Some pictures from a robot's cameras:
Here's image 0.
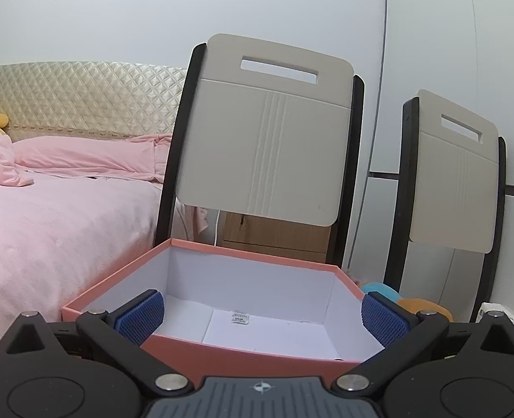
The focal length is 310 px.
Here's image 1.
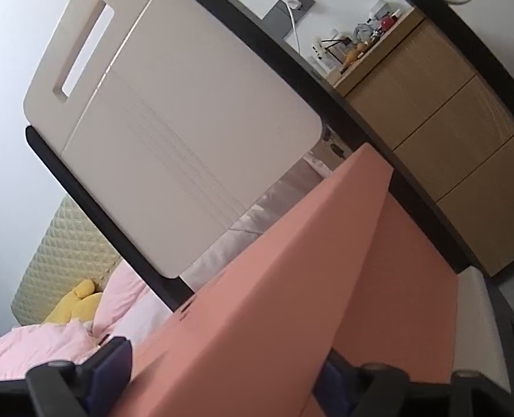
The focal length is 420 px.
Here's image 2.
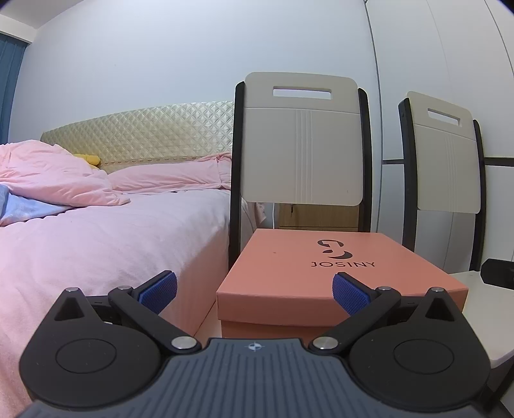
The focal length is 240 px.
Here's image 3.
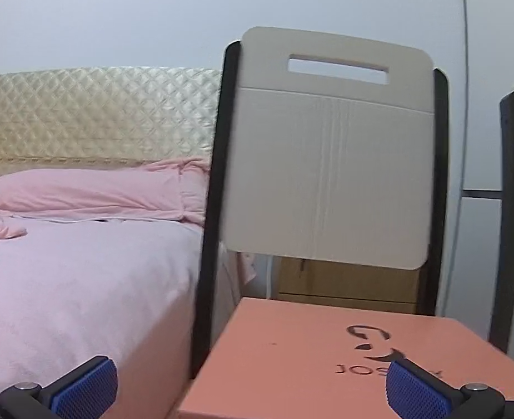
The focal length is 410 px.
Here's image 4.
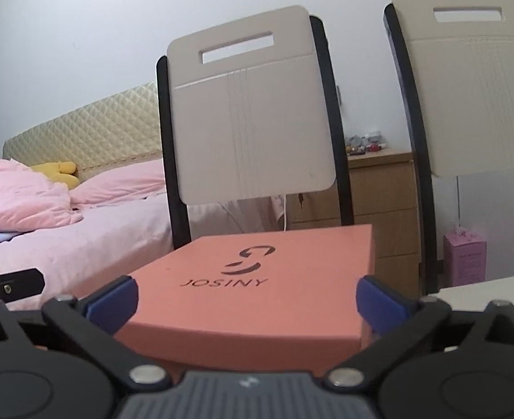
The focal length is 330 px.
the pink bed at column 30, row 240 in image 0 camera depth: 0.226 m
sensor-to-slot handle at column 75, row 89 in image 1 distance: 0.484 m
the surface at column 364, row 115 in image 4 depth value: 1.317 m
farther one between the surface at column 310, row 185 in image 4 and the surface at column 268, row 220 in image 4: the surface at column 268, row 220 in image 4
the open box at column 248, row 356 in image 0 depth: 0.197 m
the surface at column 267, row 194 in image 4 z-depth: 0.575 m
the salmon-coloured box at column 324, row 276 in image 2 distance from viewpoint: 0.267 m
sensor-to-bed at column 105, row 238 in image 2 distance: 0.250 m
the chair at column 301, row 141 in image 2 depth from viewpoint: 0.542 m
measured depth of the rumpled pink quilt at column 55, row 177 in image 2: 0.546 m
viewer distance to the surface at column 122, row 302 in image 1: 1.094 m
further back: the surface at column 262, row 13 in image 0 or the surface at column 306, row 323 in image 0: the surface at column 262, row 13 in image 0
